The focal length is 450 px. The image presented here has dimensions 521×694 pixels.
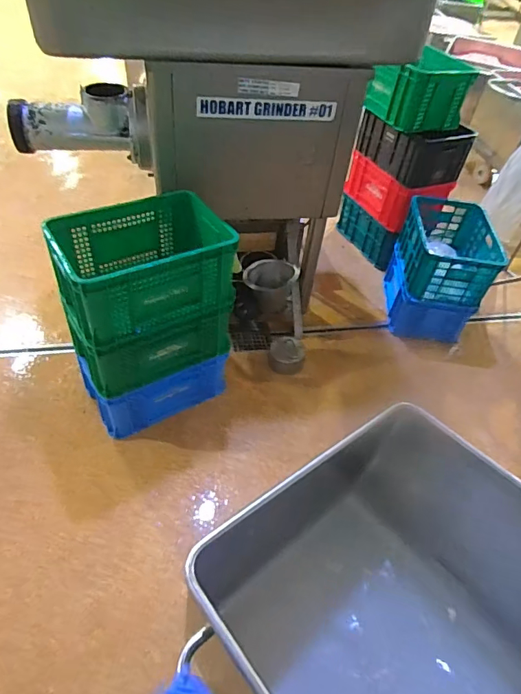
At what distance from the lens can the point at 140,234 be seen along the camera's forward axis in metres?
1.574

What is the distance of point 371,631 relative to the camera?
1.085 metres

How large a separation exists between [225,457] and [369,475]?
598 millimetres

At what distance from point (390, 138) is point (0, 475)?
2.215 meters

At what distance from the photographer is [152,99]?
56.49 inches

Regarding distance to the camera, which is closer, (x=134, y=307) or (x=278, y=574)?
(x=278, y=574)

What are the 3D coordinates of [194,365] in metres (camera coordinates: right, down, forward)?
(-0.232, 0.067, 1.588)

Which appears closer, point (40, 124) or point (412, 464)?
point (412, 464)

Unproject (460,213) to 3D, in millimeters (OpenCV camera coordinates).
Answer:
(983, -658, 2214)

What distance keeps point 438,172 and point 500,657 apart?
2.008m

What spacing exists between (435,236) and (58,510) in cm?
216.4

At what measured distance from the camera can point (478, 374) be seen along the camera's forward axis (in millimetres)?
2018

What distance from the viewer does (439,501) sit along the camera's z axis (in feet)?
3.825

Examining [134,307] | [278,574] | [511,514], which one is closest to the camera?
[511,514]

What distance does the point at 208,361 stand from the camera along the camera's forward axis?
1.605 meters

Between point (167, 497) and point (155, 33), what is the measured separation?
144.0cm

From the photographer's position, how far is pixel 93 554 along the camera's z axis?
1449mm

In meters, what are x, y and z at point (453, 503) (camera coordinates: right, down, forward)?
(0.491, 0.398, 1.145)

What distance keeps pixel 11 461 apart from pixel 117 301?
800 mm

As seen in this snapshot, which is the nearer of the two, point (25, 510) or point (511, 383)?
point (25, 510)

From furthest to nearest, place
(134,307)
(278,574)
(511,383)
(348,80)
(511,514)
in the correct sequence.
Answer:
(511,383) → (348,80) → (134,307) → (278,574) → (511,514)

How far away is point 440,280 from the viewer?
1.944 metres

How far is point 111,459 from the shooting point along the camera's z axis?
168.5 centimetres
